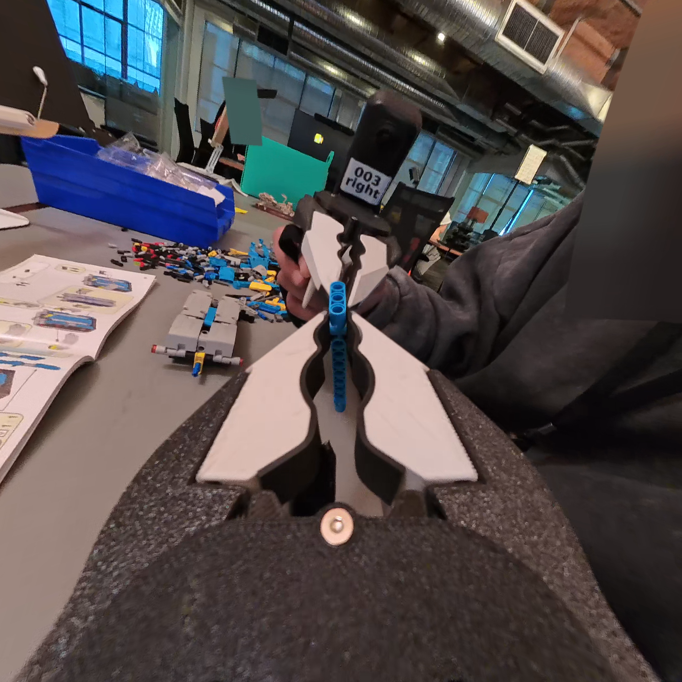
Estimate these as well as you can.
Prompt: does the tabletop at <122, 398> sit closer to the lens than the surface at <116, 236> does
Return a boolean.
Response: true

